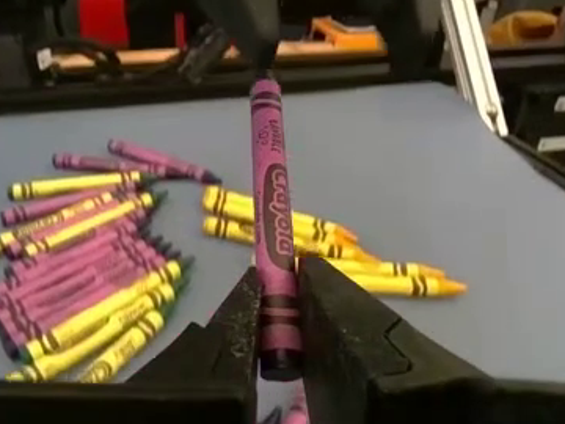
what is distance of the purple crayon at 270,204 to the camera I'd estimate 0.113 meters.
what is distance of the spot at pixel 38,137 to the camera I'd estimate 0.354 meters.
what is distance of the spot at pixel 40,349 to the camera I'd estimate 0.189 meters.
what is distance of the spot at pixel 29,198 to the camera I'd estimate 0.287 meters.
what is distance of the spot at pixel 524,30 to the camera I'd estimate 1.168 meters.
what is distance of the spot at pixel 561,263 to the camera I'd estimate 0.282 meters.
